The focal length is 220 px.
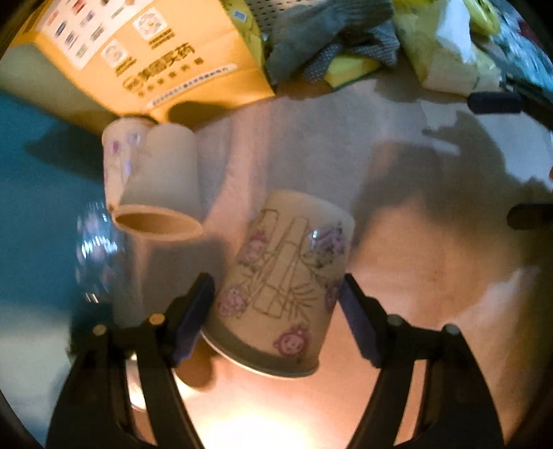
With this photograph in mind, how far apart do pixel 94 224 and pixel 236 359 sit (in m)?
0.197

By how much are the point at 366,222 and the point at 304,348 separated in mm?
93

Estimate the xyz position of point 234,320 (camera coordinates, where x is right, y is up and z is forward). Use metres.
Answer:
(-0.018, -0.041, 0.085)

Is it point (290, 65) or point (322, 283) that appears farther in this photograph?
point (290, 65)

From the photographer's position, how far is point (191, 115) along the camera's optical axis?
184 mm

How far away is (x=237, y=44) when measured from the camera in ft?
0.354

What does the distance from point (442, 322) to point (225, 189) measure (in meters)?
0.201

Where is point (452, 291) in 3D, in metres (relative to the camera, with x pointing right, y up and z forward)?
(0.127, -0.048, 0.109)

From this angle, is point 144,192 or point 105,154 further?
point 105,154

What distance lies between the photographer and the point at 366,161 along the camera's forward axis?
0.470 ft

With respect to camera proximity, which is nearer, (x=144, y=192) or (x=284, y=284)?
(x=284, y=284)

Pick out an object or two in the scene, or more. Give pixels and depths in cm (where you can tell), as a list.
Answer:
- plain brown cup (163, 193): 12.6 cm
- wooden table (432, 263): 11.8 cm
- clear glass (95, 249)
- paper cup (282, 284): 8.7 cm

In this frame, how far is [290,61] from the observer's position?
0.138m

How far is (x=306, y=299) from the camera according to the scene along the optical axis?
0.086 meters

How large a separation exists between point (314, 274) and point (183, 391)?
0.128 m

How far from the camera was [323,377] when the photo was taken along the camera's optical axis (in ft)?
0.411

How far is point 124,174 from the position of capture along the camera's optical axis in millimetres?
150

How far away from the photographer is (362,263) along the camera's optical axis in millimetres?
134
